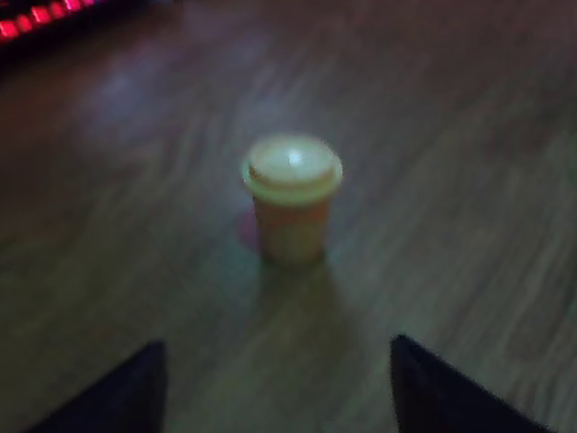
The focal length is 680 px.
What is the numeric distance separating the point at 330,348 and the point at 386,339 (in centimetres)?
2.0

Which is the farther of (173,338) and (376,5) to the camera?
(376,5)

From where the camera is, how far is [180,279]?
0.845 feet

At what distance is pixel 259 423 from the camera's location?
210mm

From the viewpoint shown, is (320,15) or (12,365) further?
(320,15)

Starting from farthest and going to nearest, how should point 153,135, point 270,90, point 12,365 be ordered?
point 270,90
point 153,135
point 12,365

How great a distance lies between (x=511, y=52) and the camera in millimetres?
400

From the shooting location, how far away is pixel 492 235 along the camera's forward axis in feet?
0.911

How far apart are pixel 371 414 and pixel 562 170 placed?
16.0 centimetres

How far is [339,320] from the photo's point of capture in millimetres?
242

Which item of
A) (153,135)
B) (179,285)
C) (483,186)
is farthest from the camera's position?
(153,135)

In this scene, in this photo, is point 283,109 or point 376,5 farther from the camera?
point 376,5

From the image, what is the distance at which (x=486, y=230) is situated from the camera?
28.0 cm

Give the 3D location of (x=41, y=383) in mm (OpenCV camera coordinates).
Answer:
(-80, 55, 220)

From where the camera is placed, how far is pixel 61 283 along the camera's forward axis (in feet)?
0.837

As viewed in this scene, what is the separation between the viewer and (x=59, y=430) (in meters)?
0.091

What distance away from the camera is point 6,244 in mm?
273

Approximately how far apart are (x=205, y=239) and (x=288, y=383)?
0.253ft

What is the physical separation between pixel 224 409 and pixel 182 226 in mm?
91

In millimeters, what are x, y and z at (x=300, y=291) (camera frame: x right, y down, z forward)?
(4, 28, 253)

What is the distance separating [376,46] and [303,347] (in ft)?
0.768

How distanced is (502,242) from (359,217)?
5.6 cm

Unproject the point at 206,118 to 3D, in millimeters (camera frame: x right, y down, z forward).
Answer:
(-42, -50, 347)
